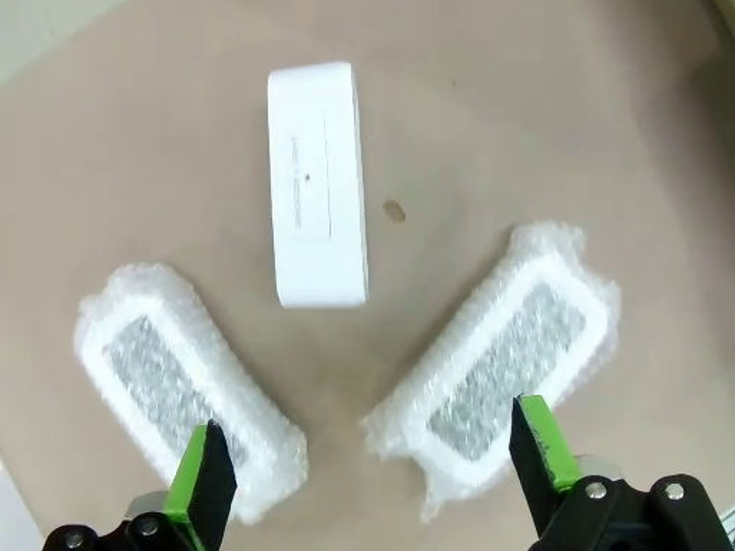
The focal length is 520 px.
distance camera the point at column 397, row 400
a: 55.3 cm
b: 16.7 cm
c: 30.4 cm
c

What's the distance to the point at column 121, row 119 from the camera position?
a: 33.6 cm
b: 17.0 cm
a

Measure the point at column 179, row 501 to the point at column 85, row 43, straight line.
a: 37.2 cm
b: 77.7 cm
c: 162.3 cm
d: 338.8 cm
a

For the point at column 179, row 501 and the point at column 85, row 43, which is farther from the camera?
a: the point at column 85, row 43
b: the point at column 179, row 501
a

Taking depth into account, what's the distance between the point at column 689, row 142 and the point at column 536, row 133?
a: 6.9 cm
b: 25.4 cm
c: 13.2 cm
c

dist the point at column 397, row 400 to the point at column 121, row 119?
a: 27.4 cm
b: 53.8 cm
a

